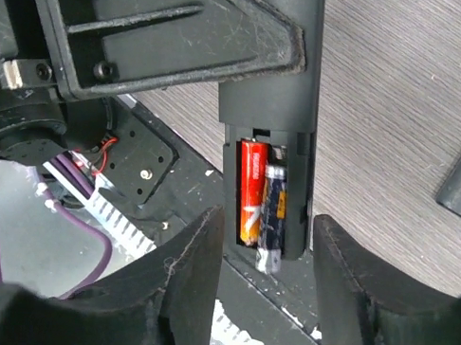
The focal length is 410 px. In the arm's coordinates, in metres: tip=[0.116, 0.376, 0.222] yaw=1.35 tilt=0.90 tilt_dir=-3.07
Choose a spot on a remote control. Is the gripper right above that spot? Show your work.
Remote control: at (268, 112)
Spot straight below the gripper: (275, 217)
Offset right in the picture ~ 0.000 m
Offset up in the picture ~ 0.040 m
Picture right, in the arm's axes = (cos(yaw), sin(yaw)) = (cos(1.35), sin(1.35)) = (0.219, 0.976)
Picture up, in the arm's axes = (-sin(yaw), cos(yaw)) = (-0.976, 0.219)
Move = offset right * picture right + offset up * picture up = 0.000 * (0.219, 0.976) + 0.040 * (-0.976, 0.219) = (-0.039, 0.009) m
Goal = tip + move = (0.116, 0.376) + (-0.039, 0.009) = (0.077, 0.385) m
Distance to move = sqrt((-0.039)**2 + 0.009**2) = 0.040 m
Lined up (within 0.02 m)? 0.040 >= 0.02, so no
